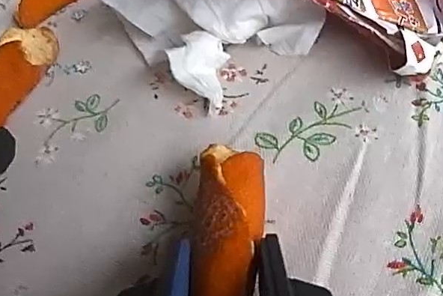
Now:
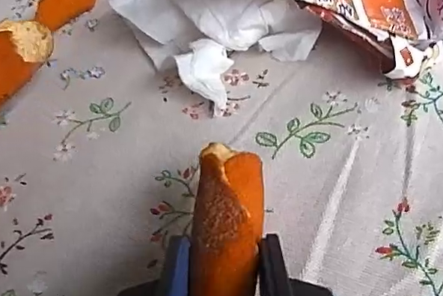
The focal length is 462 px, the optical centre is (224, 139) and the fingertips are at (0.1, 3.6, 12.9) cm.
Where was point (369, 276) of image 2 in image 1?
[380, 294]
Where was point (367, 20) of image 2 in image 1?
[374, 12]
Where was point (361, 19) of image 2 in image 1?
[368, 10]
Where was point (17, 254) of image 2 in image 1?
out of view
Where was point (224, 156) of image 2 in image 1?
[222, 157]
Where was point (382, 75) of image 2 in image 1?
[390, 71]
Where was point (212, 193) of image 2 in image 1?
[208, 193]
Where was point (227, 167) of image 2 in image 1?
[225, 167]
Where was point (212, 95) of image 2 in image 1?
[206, 92]
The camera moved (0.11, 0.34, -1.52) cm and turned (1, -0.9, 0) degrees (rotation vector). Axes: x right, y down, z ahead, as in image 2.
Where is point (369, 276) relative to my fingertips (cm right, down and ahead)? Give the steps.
Same point in image 1: (380, 294)
Lens distortion: too large to triangulate
Depth ~ 13.4 cm
Right of the camera ~ 4.5 cm
Down from the camera ~ 4.3 cm
Offset = (right, down, depth) - fingertips = (4.5, 4.3, 13.4) - (0.1, 3.6, 12.9) = (4.4, 0.7, 0.5) cm
If I closed now, would that point be between the fingertips? maybe
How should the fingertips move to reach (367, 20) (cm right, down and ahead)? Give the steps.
Same point in image 1: (374, 12)
Lens distortion: too large to triangulate
Depth ~ 19.2 cm
Right of the camera ~ 6.3 cm
Down from the camera ~ -5.2 cm
Offset = (right, down, depth) - fingertips = (6.3, -5.2, 19.2) - (0.1, 3.6, 12.9) = (6.2, -8.8, 6.3) cm
If I closed now, would that point be between the fingertips? no
